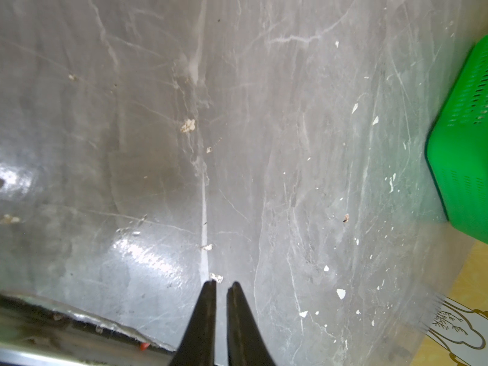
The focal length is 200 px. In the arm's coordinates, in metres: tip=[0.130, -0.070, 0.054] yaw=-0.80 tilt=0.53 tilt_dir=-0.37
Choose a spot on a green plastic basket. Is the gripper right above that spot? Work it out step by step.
Green plastic basket: at (456, 138)
Spot straight below the gripper: (184, 240)
Offset right in the image ~ 0.361 m
Offset up in the image ~ 0.052 m
Image right, in the arm's axes = (cos(yaw), sin(yaw)) = (cos(-0.80), sin(-0.80)) = (0.697, -0.717)
Image up, in the arm's axes = (-sin(yaw), cos(yaw)) = (0.717, 0.697)
Move = offset right * image right + offset up * image up = 0.361 * (0.697, -0.717) + 0.052 * (0.717, 0.697) = (0.289, -0.223) m
Goal = tip + move = (0.130, -0.070) + (0.289, -0.223) = (0.419, -0.293) m
Length of the move = sqrt(0.289**2 + (-0.223)**2) = 0.365 m
Lined up (within 0.02 m)? 0.365 >= 0.02, so no
